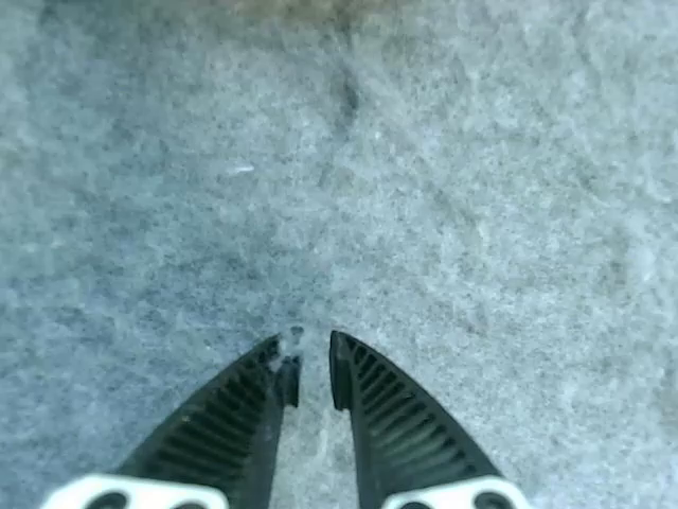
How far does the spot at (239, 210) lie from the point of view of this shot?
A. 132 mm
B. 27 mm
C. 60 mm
A
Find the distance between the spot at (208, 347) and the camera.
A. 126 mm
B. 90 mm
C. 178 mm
A
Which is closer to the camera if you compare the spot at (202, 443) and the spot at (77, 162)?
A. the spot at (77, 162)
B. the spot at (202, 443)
B
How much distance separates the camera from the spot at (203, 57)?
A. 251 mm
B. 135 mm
B
